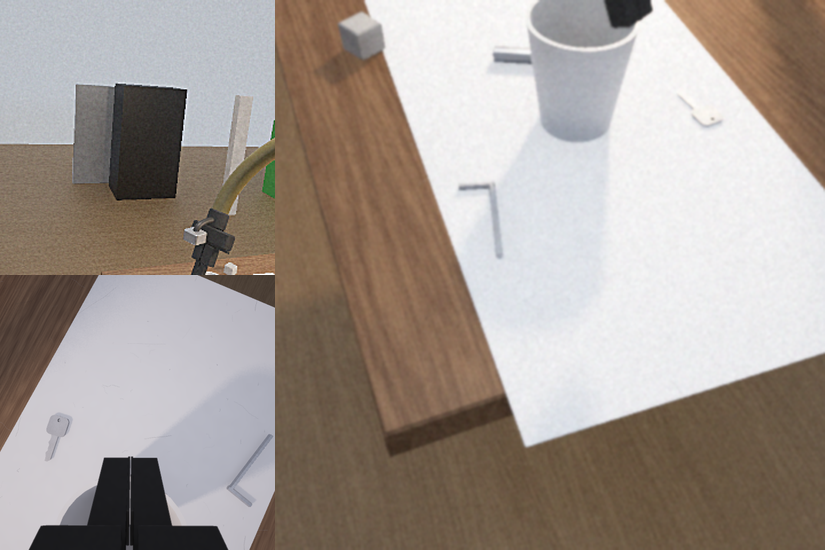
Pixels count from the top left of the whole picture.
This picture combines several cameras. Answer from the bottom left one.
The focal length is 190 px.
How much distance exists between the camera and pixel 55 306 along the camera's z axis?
0.230 m

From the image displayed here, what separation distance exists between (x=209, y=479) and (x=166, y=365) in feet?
0.436

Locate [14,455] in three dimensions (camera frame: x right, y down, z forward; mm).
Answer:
(-138, 48, 212)

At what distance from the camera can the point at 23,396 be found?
21.9 cm

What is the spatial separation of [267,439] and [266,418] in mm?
23

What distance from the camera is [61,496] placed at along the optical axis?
0.207 m

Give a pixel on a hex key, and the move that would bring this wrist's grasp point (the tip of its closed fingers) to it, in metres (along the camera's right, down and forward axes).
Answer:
(245, 470), offset (0.116, 0.031, 0.104)

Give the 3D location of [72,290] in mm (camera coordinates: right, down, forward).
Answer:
(-80, -149, 232)

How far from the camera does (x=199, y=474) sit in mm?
206

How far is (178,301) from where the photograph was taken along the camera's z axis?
227 mm

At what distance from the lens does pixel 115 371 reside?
0.220 meters

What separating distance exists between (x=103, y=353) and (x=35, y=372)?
8.4 centimetres

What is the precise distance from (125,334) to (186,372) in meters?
0.083

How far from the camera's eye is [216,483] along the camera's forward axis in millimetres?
204

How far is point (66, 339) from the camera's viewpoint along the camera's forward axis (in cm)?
22.5
